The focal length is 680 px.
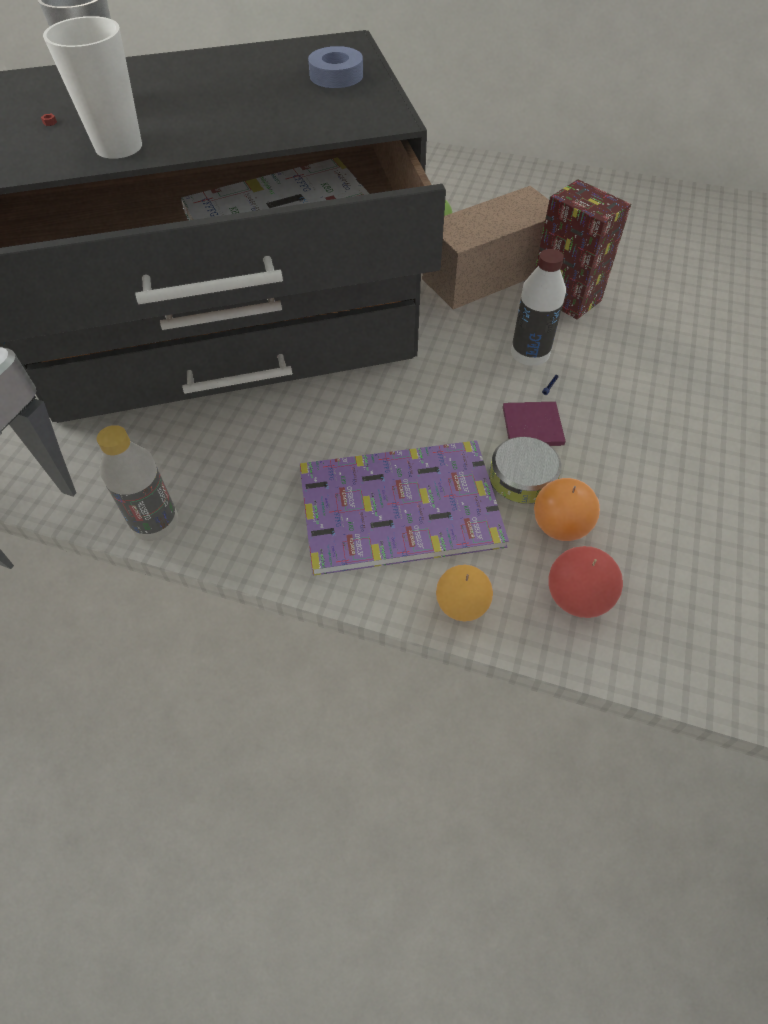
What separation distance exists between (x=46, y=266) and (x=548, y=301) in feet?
1.929

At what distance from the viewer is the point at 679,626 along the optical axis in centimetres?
73.9

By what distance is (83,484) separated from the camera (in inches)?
33.78

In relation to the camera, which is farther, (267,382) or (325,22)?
(325,22)

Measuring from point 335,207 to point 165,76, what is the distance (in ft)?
1.111

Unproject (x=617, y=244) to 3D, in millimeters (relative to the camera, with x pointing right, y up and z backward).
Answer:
(335, 383, -971)

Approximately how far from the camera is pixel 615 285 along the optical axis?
1079 millimetres

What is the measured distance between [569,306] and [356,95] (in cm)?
43.3

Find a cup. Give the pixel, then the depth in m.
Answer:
(97,81), 0.636 m

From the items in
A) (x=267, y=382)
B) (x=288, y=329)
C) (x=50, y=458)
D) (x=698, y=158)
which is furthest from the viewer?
(x=698, y=158)

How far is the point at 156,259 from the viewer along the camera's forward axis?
2.168 feet

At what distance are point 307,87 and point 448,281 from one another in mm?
333

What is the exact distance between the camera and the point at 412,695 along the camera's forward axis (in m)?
1.327

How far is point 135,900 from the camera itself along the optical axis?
1.130 meters

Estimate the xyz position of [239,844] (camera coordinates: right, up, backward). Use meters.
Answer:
(-0.251, -0.577, -1.177)

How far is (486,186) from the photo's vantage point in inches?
49.13

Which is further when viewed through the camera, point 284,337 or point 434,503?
point 284,337

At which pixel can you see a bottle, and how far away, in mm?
[539, 310], 897 mm

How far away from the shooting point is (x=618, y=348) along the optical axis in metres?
0.995
